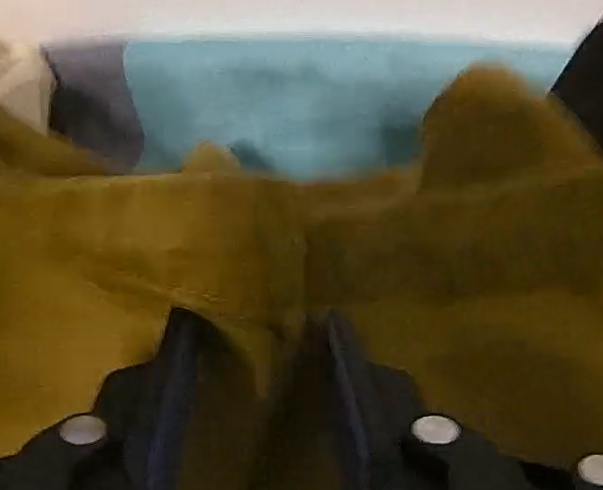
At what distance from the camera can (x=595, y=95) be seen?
0.599 feet

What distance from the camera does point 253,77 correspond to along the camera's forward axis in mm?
274

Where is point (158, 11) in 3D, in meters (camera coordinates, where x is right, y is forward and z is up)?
(-0.079, 0.288, 0.131)

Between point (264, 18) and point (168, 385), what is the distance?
0.724 feet

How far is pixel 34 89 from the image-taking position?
0.30m

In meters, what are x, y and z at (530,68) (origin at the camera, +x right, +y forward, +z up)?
(0.098, 0.214, 0.072)

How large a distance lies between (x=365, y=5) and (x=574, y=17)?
0.308 feet

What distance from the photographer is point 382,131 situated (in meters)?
0.25

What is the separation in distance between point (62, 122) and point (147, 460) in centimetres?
32.5

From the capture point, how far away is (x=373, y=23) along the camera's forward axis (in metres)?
0.24

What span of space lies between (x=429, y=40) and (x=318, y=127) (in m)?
0.07

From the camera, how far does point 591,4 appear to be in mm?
188

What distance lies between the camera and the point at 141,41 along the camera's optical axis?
30.1cm

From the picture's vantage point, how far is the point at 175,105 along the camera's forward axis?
305mm

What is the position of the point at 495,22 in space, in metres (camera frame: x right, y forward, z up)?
(0.084, 0.214, 0.092)

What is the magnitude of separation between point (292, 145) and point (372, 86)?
0.174ft

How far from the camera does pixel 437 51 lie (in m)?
0.23
